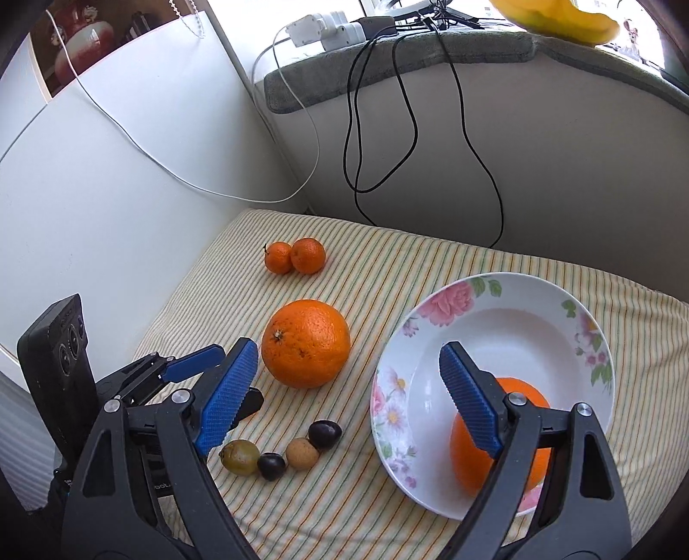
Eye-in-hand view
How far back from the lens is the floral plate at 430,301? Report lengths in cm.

approximately 18.9 cm

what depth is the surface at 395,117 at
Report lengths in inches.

approximately 12.3 in

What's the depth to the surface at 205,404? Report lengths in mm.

approximately 66 mm

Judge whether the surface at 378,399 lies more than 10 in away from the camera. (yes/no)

no

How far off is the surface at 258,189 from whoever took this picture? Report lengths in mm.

approximately 480 mm

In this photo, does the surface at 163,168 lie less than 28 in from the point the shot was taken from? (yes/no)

yes

